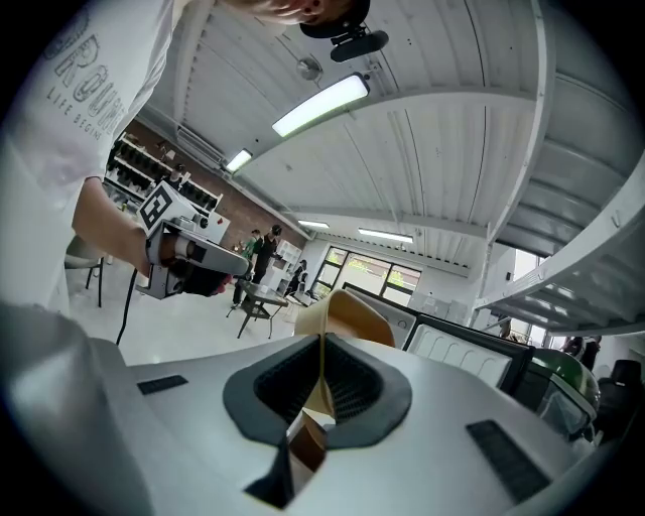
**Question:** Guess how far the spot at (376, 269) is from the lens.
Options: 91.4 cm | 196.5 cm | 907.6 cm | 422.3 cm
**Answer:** 422.3 cm

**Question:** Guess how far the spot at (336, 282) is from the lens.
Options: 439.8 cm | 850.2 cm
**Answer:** 439.8 cm

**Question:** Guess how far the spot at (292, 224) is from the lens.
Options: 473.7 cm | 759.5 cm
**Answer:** 473.7 cm

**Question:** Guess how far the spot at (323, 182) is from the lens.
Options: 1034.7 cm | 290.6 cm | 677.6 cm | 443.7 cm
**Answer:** 290.6 cm

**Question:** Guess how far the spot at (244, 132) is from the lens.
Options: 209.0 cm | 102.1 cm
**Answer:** 209.0 cm

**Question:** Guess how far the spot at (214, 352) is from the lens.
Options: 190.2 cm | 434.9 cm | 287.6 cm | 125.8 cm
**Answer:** 125.8 cm

